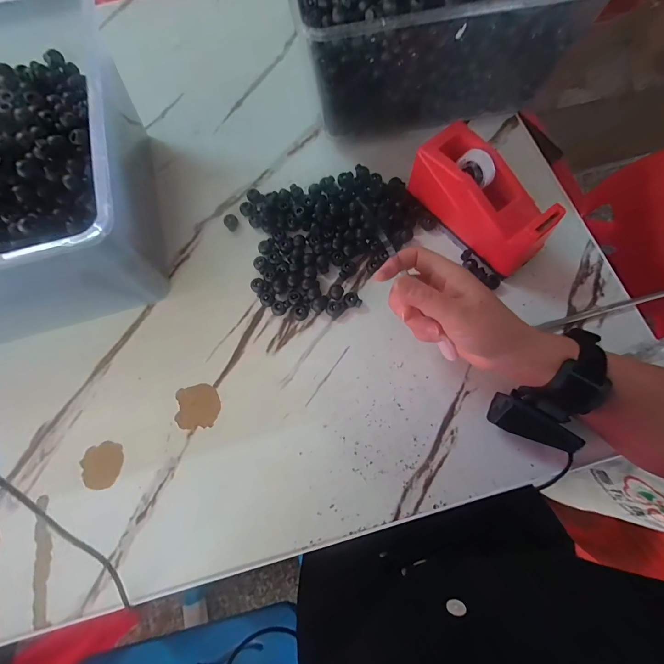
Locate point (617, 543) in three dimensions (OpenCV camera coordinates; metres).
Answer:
(0.661, 0.489, 0.798)

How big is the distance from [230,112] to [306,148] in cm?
12.1

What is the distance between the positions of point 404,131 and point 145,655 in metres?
0.829

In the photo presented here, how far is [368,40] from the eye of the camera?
0.309 m

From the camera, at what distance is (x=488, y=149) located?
0.329m

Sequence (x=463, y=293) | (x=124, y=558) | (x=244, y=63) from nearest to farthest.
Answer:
(x=463, y=293) → (x=124, y=558) → (x=244, y=63)

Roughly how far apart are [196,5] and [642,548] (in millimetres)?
1349

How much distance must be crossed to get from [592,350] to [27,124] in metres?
0.506

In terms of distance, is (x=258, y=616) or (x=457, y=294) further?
(x=258, y=616)

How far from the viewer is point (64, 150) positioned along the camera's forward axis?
0.969ft

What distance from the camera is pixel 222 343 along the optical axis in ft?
1.189

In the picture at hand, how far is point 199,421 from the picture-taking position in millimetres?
335

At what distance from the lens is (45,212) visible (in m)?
0.286

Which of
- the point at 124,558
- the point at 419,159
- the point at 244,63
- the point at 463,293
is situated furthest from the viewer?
the point at 244,63

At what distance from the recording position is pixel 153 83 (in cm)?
47.9

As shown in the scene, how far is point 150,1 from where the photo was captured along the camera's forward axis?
52.4 centimetres

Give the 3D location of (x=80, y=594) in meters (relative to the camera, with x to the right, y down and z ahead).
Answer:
(-0.213, 0.222, 0.292)

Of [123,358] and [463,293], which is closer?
[463,293]

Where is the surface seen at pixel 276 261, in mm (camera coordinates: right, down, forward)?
(-61, -77, 375)

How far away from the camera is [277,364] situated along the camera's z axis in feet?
1.151

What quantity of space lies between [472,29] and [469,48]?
0.022m

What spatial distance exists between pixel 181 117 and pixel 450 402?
482 millimetres

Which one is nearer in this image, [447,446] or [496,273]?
[447,446]
